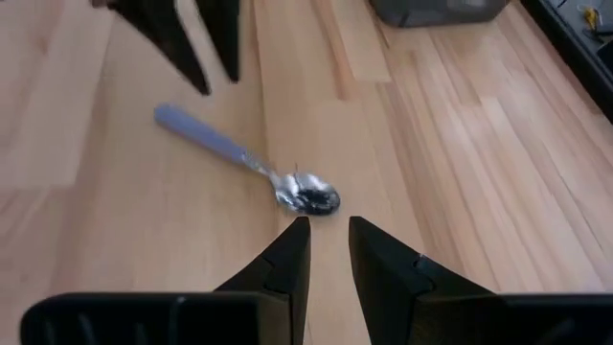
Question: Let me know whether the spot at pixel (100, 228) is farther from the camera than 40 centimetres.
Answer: no

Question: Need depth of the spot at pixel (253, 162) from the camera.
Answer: 24.5 centimetres

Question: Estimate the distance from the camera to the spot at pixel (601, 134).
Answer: 33.6 centimetres

